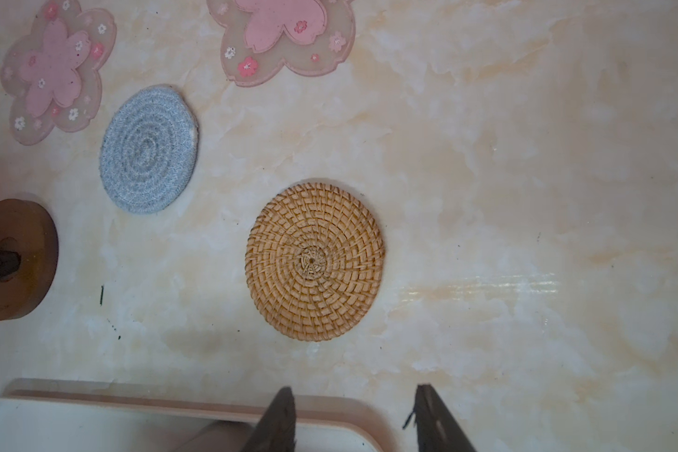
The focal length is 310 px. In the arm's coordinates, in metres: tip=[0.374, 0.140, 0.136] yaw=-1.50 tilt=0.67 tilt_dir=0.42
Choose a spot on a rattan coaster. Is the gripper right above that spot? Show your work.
Rattan coaster: at (314, 258)
Spot straight below the gripper: (397, 333)
Error right in the picture ≈ -0.059 m
Error up in the picture ≈ 0.049 m
Picture right, in the arm's axes = (cos(yaw), sin(yaw)) = (cos(-1.50), sin(-1.50)) = (0.071, -0.997)
Picture up, in the arm's axes = (-sin(yaw), cos(yaw)) = (0.997, 0.071)
Move = error right · picture right + error up · picture up = -0.059 · (0.071, -0.997) + 0.049 · (0.997, 0.071) = (0.045, 0.062) m
Goal = tip + move = (0.374, 0.140) + (0.045, 0.062) = (0.419, 0.202) m
Distance to move = √(0.045² + 0.062²) = 0.077 m
Lined up (within 0.02 m)? 0.077 ≥ 0.02, so no
